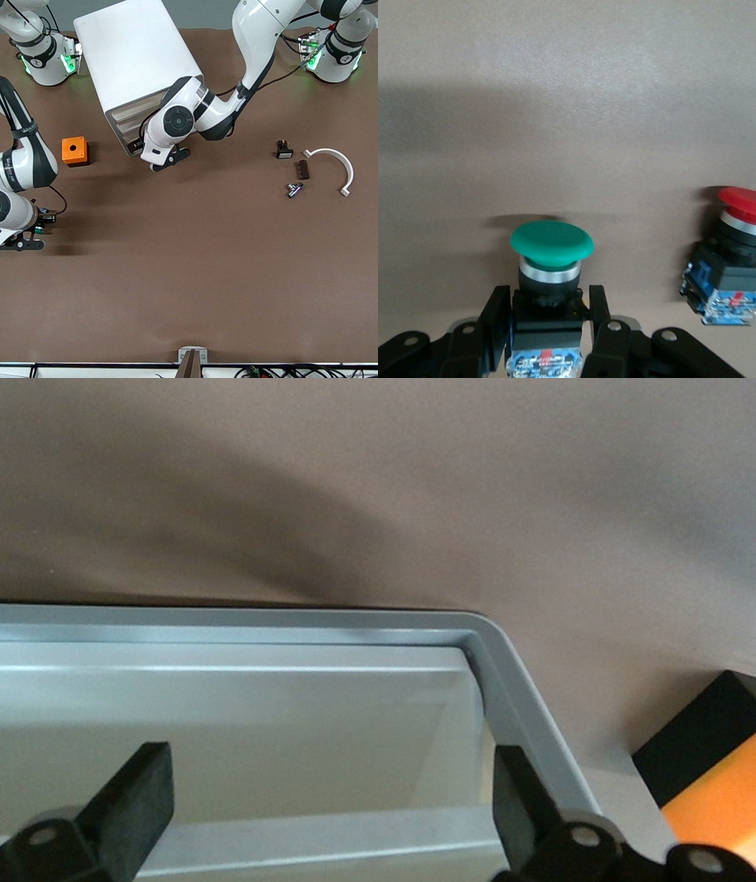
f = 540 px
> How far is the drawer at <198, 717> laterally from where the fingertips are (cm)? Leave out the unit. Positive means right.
-5.1
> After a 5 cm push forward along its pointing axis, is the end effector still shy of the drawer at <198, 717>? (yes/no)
No
